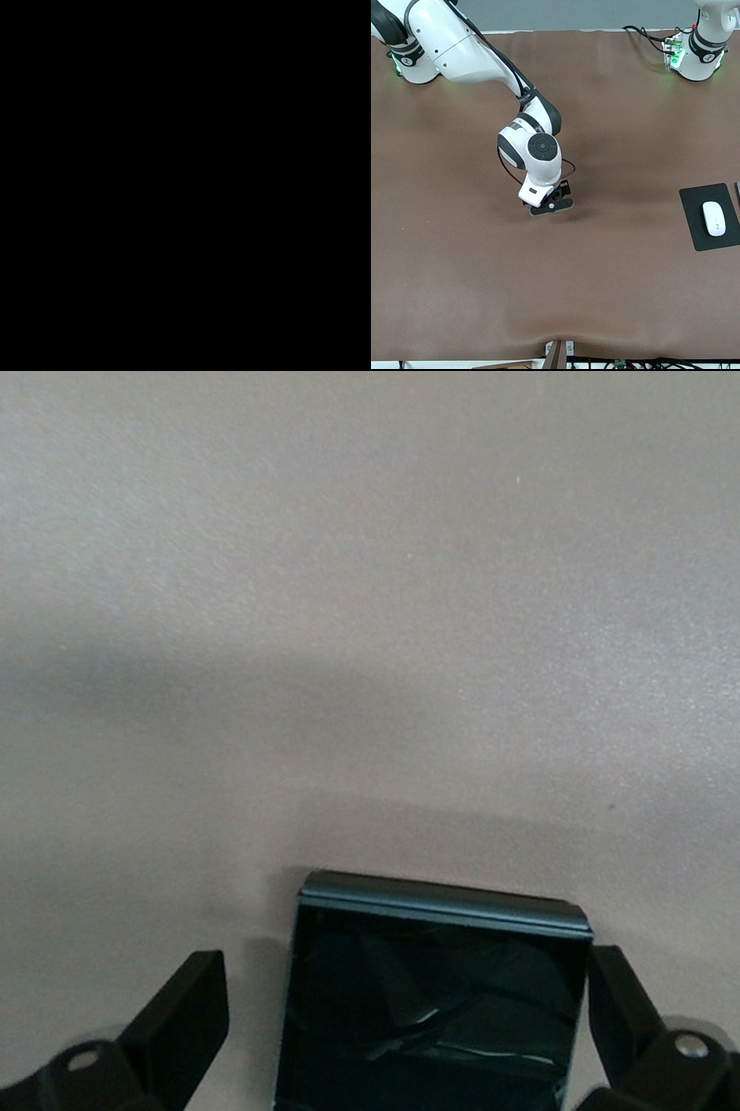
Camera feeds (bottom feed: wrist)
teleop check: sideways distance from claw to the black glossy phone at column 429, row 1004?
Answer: Right: 0.006 m.
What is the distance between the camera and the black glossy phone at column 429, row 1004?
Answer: 0.140 m.
